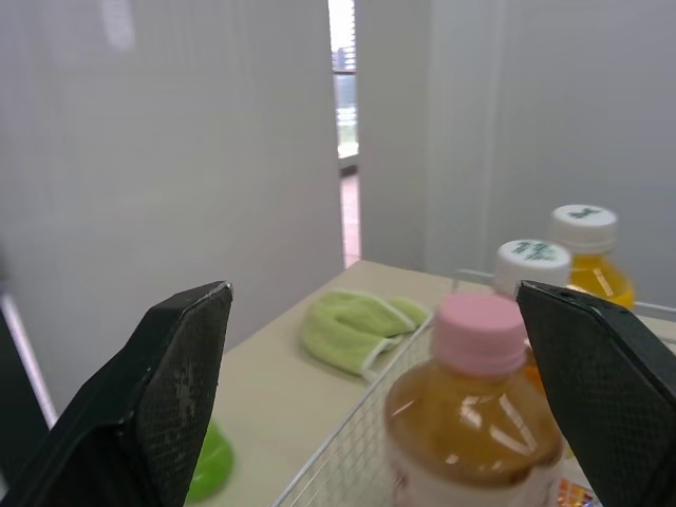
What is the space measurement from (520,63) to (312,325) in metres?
0.69

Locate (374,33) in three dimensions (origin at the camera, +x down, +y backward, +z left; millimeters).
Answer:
(-465, -876, -76)

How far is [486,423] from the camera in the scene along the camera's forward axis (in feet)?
0.44

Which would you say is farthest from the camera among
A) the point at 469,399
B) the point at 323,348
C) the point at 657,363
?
the point at 323,348

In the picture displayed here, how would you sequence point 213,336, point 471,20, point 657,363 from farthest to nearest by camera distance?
point 471,20, point 213,336, point 657,363

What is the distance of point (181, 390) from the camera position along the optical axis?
2.72 inches

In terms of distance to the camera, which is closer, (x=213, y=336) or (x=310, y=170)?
(x=213, y=336)

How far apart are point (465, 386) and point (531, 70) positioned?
0.89 meters

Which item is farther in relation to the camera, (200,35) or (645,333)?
(200,35)

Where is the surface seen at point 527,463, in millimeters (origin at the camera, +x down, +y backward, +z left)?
(67, -132, -60)

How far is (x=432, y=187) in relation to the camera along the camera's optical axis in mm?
934

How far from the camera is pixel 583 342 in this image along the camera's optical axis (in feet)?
0.25

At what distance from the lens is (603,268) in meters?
0.20

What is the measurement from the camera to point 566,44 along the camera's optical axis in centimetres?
81.3

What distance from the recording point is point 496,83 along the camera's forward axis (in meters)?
0.88

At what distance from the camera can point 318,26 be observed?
82.6 centimetres

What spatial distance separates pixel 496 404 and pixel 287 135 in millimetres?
754

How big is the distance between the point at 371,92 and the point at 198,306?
3.019 ft

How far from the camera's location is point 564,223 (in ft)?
0.66

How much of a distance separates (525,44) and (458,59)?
0.13 m

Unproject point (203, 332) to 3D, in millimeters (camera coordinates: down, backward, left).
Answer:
(15, -81, 26)
